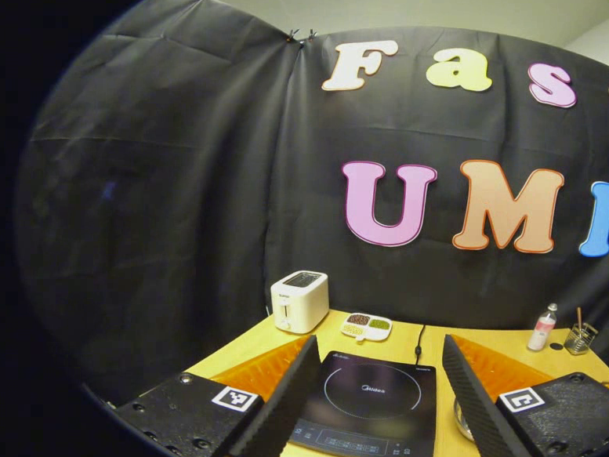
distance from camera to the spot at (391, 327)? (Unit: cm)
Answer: I'd say 70.7 centimeters.
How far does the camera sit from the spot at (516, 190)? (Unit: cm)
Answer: I'd say 53.4 centimeters.
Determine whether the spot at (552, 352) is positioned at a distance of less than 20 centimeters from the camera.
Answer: No
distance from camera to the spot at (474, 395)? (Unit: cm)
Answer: Close to 6.2 centimeters.
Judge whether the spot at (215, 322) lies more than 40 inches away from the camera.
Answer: No
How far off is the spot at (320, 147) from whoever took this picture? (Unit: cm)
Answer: Maybe 82.1 centimeters.
